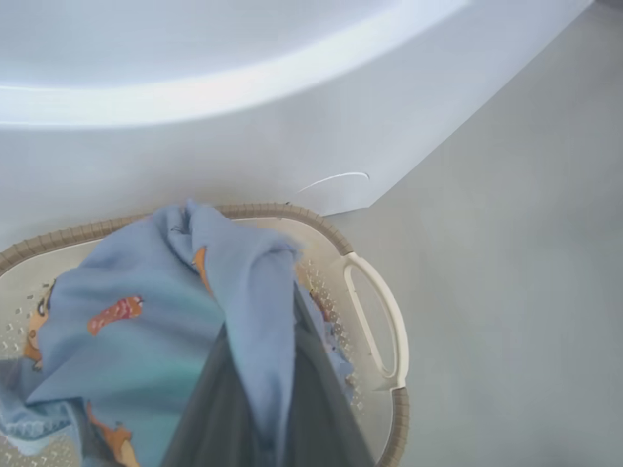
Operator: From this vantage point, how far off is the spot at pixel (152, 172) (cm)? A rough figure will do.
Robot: 19 cm.
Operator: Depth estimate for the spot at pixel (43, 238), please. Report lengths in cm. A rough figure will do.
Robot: 20 cm.
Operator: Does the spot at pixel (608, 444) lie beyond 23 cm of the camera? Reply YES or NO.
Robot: YES.
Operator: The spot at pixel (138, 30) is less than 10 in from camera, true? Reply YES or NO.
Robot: YES.
